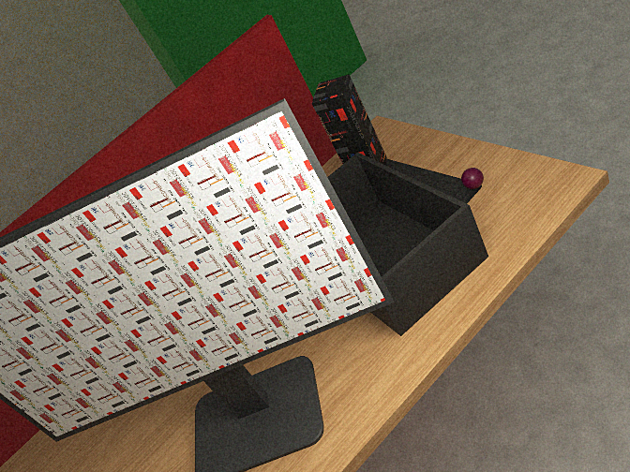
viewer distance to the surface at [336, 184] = 124 centimetres.
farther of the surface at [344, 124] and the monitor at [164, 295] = The surface at [344, 124].
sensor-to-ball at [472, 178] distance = 120 centimetres.
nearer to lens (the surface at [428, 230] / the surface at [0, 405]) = The surface at [428, 230].
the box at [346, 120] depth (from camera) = 127 centimetres.
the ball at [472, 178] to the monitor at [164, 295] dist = 62 centimetres.
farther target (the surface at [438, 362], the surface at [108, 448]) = The surface at [108, 448].
